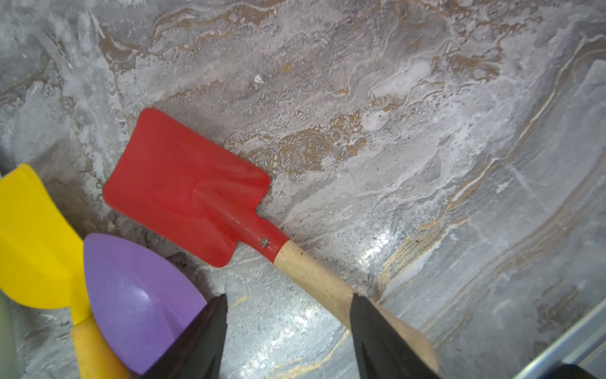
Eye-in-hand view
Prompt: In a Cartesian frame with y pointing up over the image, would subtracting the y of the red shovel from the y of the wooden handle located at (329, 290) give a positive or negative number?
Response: negative

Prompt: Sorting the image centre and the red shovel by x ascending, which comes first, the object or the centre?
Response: the object

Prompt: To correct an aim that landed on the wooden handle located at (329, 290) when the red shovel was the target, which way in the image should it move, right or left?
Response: left

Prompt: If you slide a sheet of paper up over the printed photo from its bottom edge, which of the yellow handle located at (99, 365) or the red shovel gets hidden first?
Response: the yellow handle

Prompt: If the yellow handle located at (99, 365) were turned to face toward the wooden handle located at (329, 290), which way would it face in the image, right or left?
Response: right

